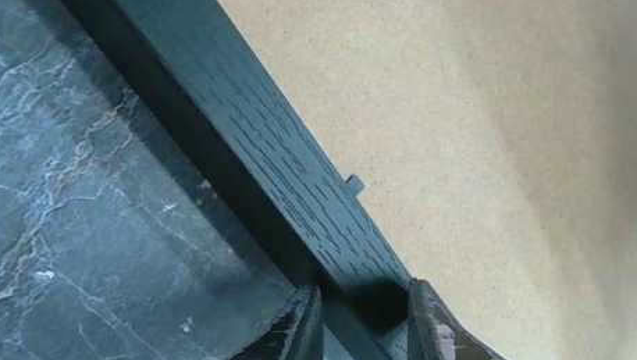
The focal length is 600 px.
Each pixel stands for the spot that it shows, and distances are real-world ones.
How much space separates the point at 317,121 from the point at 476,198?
5.3cm

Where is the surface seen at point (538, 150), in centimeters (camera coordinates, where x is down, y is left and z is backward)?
(-0.9, -6.6, -17.5)

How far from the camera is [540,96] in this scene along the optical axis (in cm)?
17.6

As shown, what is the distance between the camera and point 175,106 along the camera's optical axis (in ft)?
0.42

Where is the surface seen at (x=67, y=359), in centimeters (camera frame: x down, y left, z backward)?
(3.9, 5.4, -13.3)

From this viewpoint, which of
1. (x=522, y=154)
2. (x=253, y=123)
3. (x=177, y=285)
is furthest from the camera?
(x=522, y=154)

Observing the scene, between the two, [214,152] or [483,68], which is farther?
[483,68]

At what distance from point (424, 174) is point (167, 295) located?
0.230ft

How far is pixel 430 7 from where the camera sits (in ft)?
0.51

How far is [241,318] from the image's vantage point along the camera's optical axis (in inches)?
6.02

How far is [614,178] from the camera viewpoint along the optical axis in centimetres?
19.3

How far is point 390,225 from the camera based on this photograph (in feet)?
0.49

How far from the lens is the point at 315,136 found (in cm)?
13.9

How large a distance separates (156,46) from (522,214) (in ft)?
0.36

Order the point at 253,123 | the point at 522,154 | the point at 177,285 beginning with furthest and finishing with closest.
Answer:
the point at 522,154 → the point at 177,285 → the point at 253,123

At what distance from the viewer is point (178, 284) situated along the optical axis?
14.6 cm

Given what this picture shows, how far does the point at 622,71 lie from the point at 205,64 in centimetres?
14.5

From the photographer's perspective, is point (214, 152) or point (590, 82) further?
point (590, 82)

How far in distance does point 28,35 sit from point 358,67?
0.07 m

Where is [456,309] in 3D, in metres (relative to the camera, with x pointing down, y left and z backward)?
(0.035, -0.038, -0.160)

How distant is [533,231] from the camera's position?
17.4 cm

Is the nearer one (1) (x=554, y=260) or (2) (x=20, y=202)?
(2) (x=20, y=202)

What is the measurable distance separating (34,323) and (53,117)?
4.4 centimetres
